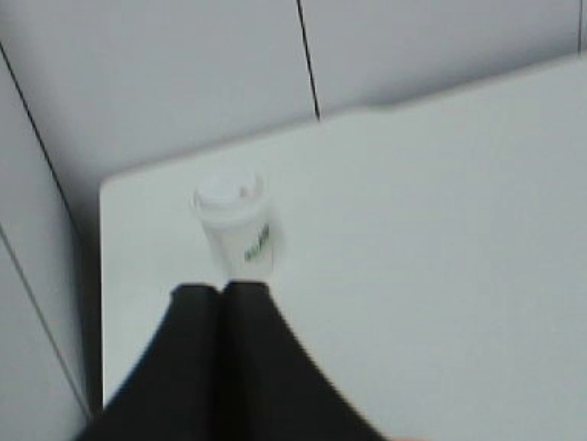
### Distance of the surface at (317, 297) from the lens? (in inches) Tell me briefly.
35.0 inches from the camera.

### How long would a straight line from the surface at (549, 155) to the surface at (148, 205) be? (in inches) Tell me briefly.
Approximately 21.2 inches.

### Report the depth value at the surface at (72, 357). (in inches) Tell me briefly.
Approximately 36.3 inches.

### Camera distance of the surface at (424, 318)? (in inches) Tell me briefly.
The surface at (424, 318) sits about 33.2 inches away.

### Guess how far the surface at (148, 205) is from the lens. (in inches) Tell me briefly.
41.7 inches.

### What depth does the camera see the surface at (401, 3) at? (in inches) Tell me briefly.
The surface at (401, 3) sits about 39.9 inches away.

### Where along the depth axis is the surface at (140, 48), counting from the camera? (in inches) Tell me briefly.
38.0 inches or so.

